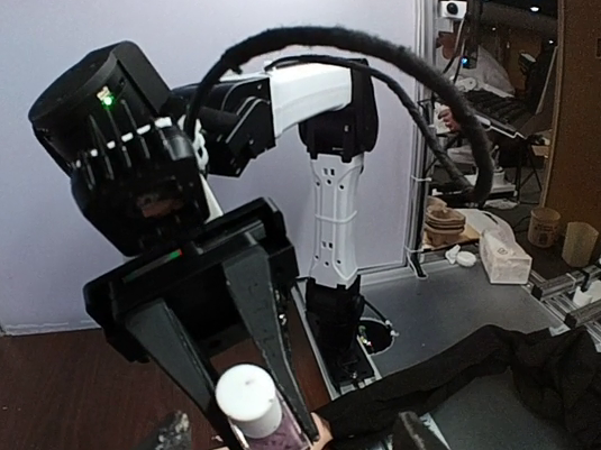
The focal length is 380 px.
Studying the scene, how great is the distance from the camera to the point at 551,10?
8.926 feet

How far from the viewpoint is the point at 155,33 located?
0.565 metres

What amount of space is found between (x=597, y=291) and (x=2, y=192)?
132.1cm

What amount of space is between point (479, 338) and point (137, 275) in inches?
21.78

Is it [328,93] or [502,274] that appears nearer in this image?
[328,93]

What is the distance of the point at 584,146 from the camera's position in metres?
2.163

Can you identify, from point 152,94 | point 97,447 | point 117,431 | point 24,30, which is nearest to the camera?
point 152,94

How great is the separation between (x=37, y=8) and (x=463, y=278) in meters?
1.034

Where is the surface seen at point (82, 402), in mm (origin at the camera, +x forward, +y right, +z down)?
(511, -363, 295)

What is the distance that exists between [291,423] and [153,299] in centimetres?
7.4

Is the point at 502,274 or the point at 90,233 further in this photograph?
the point at 502,274

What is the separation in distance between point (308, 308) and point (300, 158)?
29.2 cm

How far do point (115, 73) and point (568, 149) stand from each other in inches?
119.81

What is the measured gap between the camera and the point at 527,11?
295.3cm

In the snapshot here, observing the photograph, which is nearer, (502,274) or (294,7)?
(294,7)

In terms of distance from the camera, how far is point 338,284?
0.536 metres

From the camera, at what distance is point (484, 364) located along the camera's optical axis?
517 mm

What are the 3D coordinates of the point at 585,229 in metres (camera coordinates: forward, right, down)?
(2.128, 1.989, 0.014)

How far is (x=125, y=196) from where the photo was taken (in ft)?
0.309

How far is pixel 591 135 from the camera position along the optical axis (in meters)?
2.089

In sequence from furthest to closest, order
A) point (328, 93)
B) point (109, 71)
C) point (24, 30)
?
point (24, 30) → point (328, 93) → point (109, 71)

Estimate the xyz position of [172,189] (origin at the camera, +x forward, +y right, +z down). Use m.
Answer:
(0.105, -0.037, -0.011)

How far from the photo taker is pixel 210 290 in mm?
161
